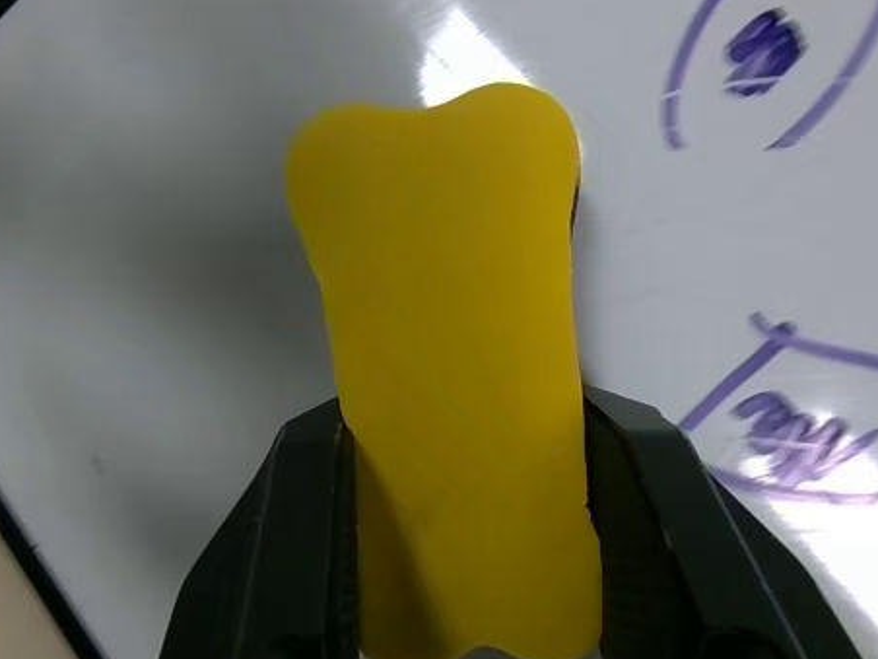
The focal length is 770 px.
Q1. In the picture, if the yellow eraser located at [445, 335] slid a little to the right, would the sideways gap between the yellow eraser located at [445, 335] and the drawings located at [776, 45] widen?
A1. No.

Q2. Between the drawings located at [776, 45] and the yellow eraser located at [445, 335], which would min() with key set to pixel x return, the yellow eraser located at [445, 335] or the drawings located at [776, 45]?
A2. The yellow eraser.

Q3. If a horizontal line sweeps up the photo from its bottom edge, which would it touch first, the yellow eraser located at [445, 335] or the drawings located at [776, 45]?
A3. The yellow eraser.

